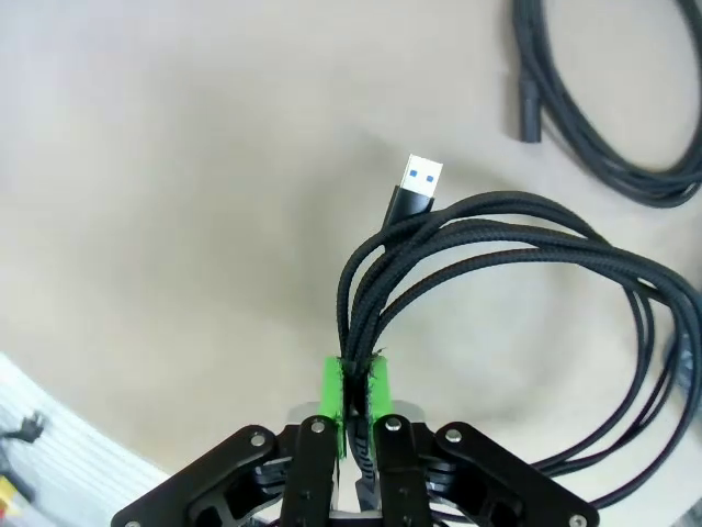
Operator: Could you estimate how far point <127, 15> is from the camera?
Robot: ~149 millimeters
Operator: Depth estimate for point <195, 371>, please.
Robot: ~217 millimeters
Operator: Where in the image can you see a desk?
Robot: <165, 165>
